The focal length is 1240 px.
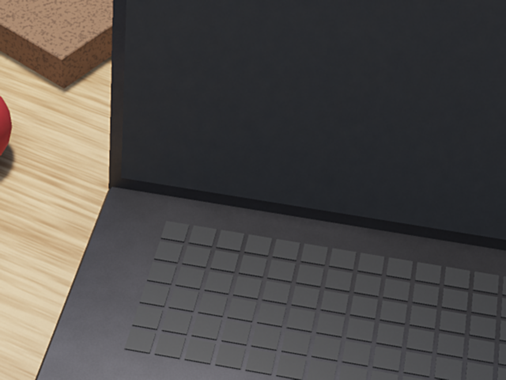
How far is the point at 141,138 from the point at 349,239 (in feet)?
0.514

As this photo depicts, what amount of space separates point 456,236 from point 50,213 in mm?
279

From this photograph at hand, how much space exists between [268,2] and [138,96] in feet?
0.371

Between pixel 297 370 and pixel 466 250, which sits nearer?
pixel 297 370

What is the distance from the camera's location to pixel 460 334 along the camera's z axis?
0.786m

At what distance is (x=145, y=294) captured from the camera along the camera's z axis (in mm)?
798

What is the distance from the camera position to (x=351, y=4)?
2.519 feet

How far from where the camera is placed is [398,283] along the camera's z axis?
0.813 meters

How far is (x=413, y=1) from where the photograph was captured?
0.760 metres

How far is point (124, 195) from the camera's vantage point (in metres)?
0.861

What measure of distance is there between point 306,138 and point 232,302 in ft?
0.390

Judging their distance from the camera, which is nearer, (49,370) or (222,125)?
(49,370)

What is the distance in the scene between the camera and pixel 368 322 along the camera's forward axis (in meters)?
0.789

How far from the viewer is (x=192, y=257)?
82.2cm

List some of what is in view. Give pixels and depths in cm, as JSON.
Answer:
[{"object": "laptop", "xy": [297, 195], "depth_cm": 84.4}]

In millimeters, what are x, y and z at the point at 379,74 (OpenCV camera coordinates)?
(80, -73, 788)

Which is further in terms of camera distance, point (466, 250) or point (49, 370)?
point (466, 250)

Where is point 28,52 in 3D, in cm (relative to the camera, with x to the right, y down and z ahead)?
(-17.3, -10.6, 96.0)
